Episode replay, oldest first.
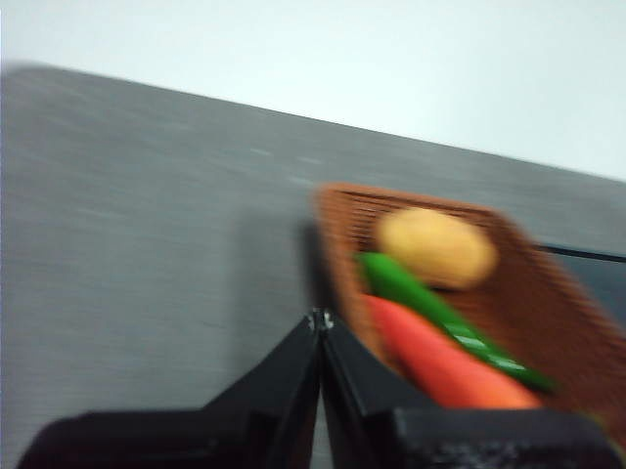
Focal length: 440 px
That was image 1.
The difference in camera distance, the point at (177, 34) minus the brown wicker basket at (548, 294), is 30.4 cm.
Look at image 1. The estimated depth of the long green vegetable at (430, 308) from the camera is 31.1 cm.
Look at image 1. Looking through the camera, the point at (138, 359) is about 25.5 cm away.
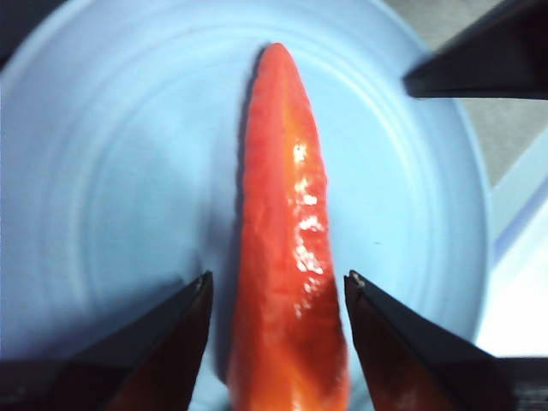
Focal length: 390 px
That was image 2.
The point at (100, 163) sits 13.0 cm from the camera.
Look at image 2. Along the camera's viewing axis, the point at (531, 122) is 34.1 cm out.
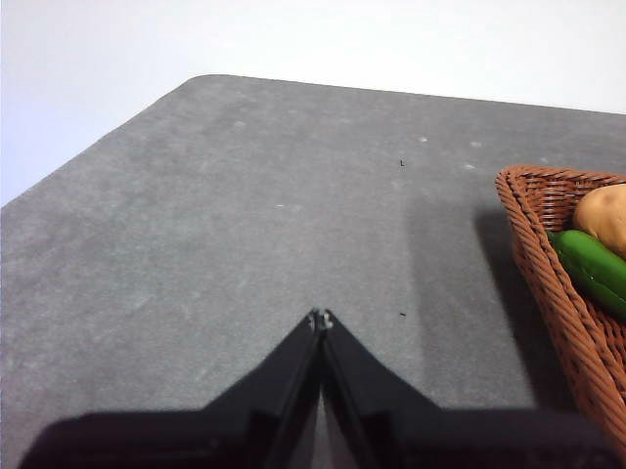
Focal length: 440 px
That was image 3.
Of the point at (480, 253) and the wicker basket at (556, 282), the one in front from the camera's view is the wicker basket at (556, 282).
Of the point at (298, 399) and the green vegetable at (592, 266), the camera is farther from the green vegetable at (592, 266).
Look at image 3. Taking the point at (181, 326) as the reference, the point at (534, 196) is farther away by 8.6 cm.
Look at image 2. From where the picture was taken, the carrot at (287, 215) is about 12.4 cm away.
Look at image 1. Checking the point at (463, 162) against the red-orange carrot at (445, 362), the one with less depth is the red-orange carrot at (445, 362).
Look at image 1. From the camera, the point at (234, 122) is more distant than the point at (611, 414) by 36.3 cm.
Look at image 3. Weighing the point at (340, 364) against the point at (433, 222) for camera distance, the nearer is the point at (340, 364).
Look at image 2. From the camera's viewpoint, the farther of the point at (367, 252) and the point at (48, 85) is the point at (367, 252).
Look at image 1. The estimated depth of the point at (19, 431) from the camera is 20.5 cm.
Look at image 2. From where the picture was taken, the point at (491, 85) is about 16.3 cm away.
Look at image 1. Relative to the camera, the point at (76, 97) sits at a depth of 56.3 cm.
